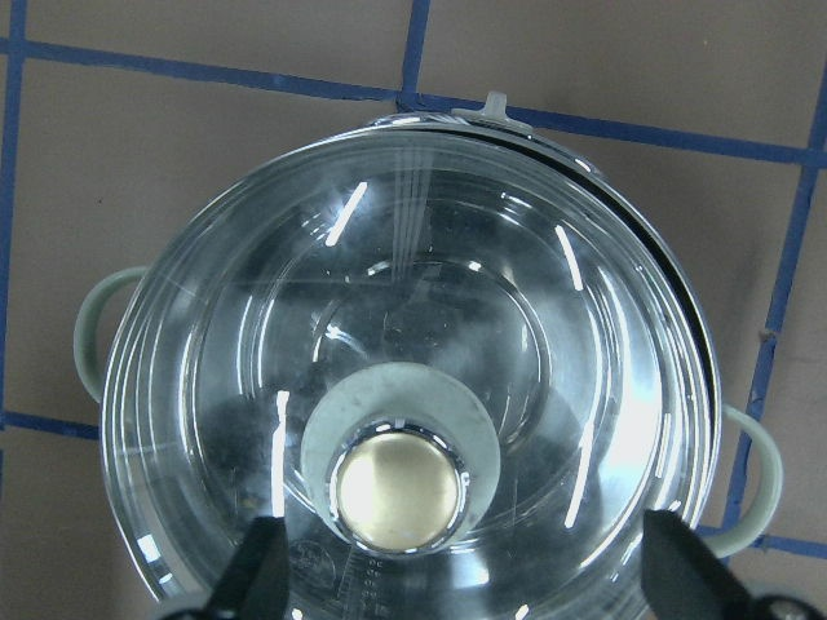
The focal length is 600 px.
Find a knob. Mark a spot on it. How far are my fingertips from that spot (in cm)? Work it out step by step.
Where the fingertips would meet: pixel (460, 526), depth ≈ 16.0 cm
Knob: pixel (399, 485), depth ≈ 18.3 cm
Forward = object depth - fingertip depth = 18.3 - 16.0 = 2.3 cm
Right of the fingertips ≈ -1.7 cm
Down from the fingertips ≈ -0.4 cm
Total distance = √(forward² + right² + down²) = √(2.3² + (-1.7)² + (-0.4)²) = 2.9 cm
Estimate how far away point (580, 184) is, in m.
0.224
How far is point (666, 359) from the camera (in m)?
0.241
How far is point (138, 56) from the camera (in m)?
0.364
